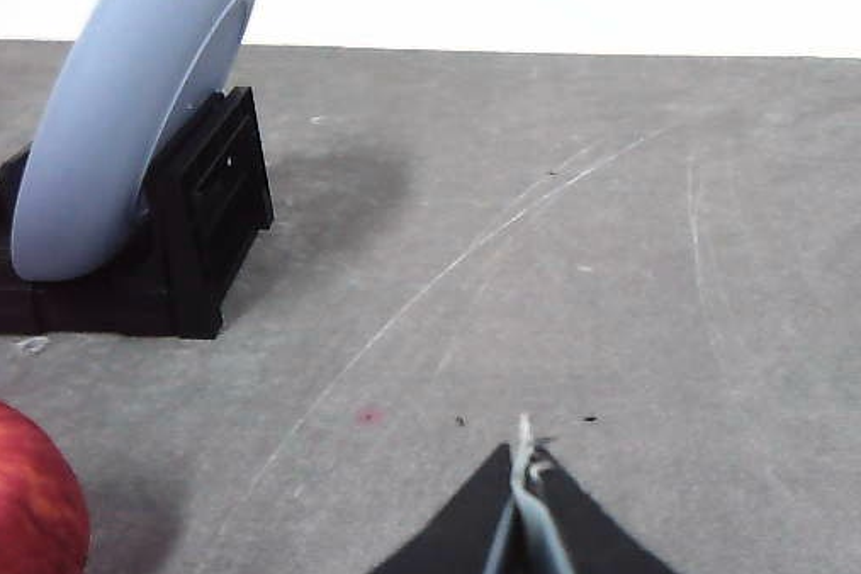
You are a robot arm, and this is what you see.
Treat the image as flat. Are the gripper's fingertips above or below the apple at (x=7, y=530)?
Above.
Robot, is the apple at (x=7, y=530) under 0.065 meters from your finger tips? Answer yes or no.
No.
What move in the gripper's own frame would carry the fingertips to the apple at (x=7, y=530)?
Left: 0.130 meters, down: 0.048 meters, forward: 0.046 meters.
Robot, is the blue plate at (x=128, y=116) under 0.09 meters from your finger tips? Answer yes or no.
No.
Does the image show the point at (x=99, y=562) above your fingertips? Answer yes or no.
No.
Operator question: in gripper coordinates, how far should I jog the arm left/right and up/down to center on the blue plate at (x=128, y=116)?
Left: 0.138 meters, up: 0.040 meters.
